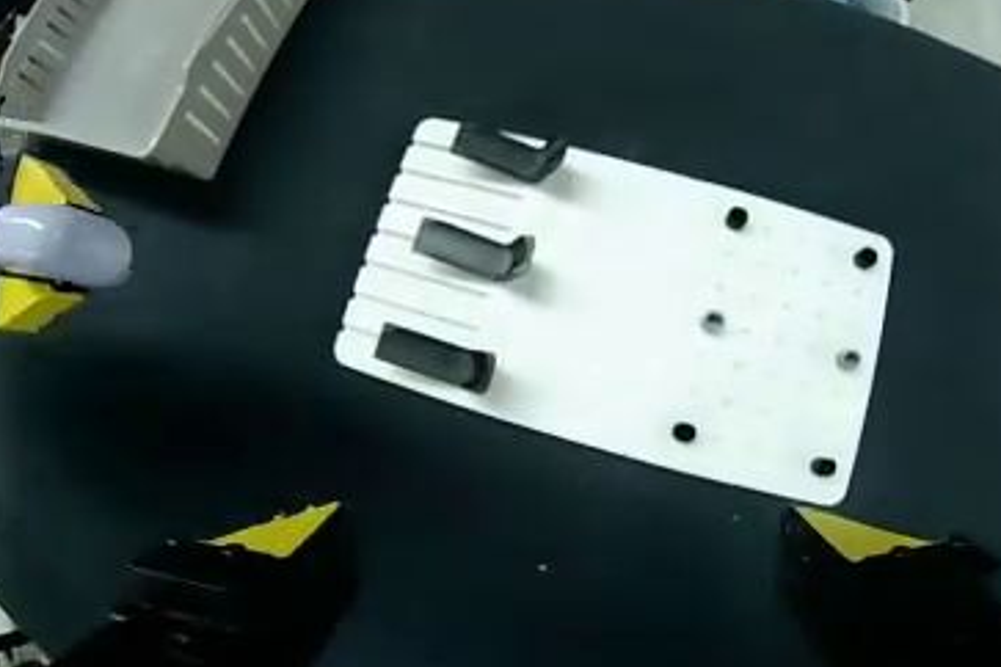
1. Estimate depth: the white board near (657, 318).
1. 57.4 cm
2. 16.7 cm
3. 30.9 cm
3. 30.9 cm
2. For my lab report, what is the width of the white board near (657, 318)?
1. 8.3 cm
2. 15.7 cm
2. 15.7 cm
